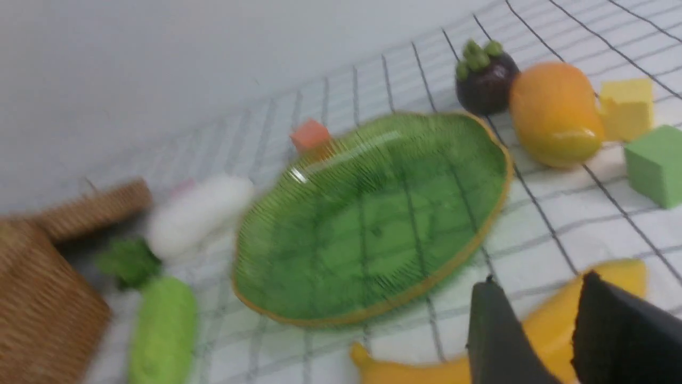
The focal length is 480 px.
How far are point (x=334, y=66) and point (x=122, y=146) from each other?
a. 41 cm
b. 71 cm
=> a.
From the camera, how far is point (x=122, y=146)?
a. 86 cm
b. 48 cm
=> a.
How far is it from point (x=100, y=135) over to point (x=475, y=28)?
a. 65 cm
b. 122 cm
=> a.
